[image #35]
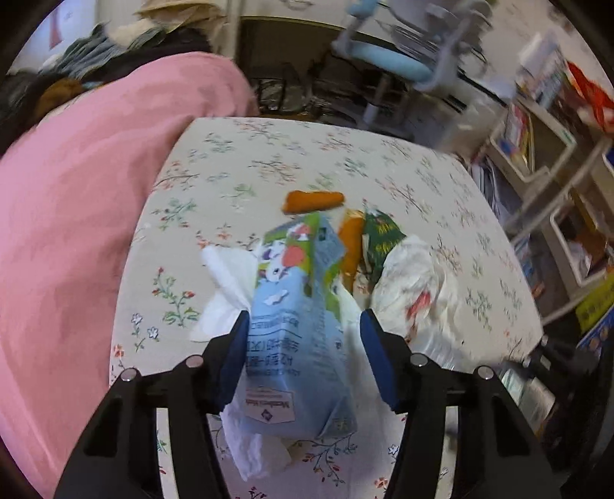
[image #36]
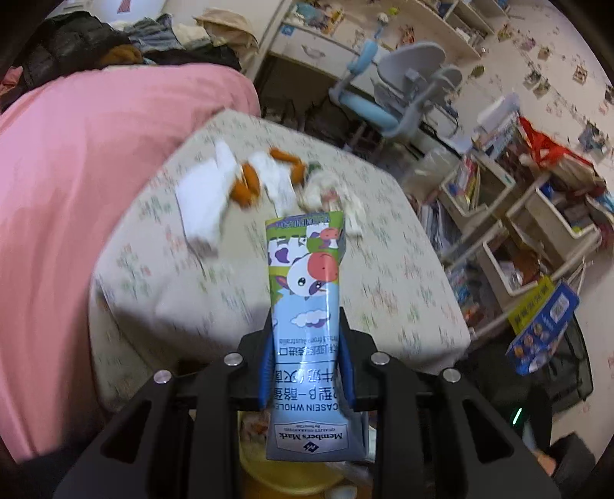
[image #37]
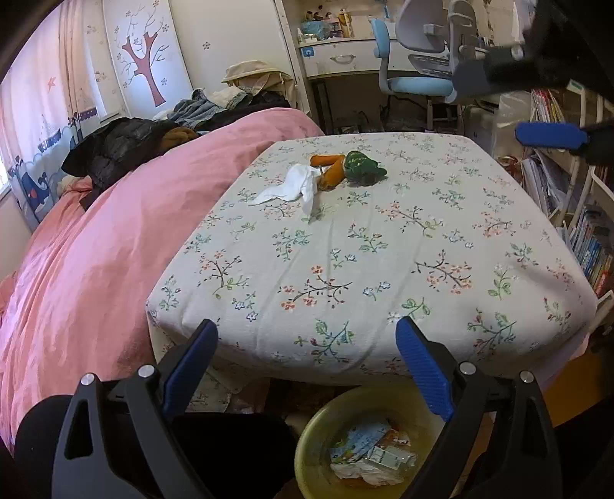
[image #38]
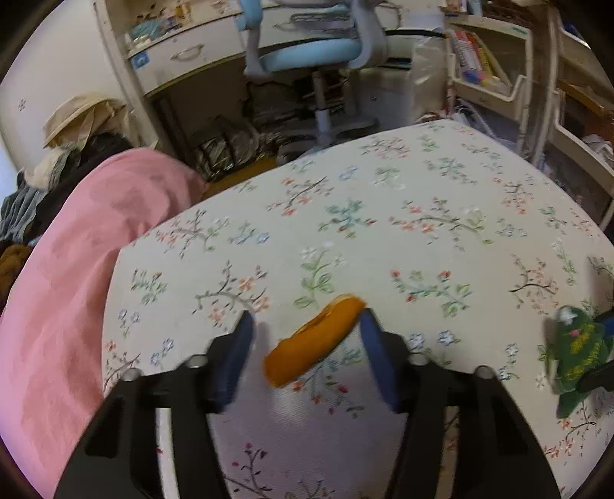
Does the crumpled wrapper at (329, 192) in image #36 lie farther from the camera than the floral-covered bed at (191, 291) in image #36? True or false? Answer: true
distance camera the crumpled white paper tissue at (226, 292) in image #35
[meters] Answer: Roughly 0.157 metres from the viewpoint.
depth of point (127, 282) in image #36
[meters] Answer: Depth: 0.151 metres.
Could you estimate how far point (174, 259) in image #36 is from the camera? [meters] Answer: Maybe 0.187 metres.
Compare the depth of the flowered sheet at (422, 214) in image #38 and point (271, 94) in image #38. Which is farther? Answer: Point (271, 94) in image #38, it's more distant.
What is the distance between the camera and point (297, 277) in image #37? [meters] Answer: Depth: 0.210 metres.
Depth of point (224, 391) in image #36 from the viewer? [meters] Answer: Looks like 0.060 metres.
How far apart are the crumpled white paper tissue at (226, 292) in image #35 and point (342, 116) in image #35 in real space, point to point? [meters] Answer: It's about 1.162 metres.
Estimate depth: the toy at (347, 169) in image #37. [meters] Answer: Somewhere near 0.311 metres.
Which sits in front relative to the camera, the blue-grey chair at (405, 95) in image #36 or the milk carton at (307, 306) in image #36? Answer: the milk carton
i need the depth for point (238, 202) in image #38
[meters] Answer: Approximately 0.224 metres.
